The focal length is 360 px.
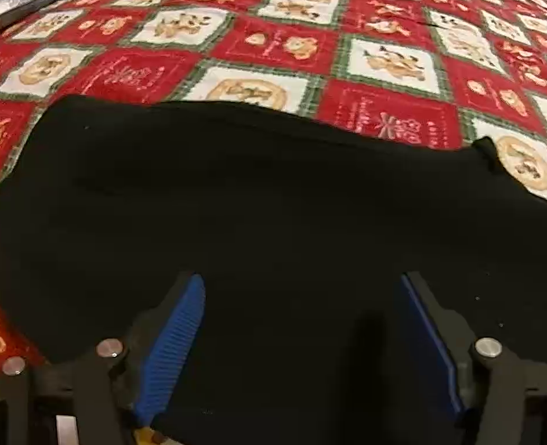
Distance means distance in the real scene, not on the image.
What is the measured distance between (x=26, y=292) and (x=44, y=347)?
2.6cm

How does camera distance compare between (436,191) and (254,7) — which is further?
(254,7)

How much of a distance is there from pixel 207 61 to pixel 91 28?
0.542ft

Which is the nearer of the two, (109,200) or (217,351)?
(217,351)

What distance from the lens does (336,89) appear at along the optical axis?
231 millimetres

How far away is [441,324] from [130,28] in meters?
0.35

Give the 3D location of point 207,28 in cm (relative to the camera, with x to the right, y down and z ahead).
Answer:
(-6.2, -17.2, 28.2)

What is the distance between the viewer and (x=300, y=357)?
11.5 centimetres

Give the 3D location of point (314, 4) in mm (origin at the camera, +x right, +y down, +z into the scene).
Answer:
(43, -242, 342)

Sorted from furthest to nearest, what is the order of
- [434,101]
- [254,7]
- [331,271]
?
[254,7], [434,101], [331,271]

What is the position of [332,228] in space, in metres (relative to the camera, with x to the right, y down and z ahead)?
(0.023, 0.002, 0.140)

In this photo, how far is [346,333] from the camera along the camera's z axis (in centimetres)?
11.9

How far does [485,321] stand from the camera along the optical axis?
11.9 centimetres

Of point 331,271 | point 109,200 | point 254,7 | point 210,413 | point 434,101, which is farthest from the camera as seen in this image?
point 254,7

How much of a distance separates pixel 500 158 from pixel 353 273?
0.15 m

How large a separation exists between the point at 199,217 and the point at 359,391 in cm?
9.2

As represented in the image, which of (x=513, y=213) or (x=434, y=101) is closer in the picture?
(x=513, y=213)

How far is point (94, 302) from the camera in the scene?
0.413ft

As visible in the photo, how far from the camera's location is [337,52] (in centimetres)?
26.6

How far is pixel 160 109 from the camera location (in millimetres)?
170

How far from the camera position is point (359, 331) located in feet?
0.39

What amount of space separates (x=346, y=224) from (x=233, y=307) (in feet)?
0.18

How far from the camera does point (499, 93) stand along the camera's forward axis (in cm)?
25.3
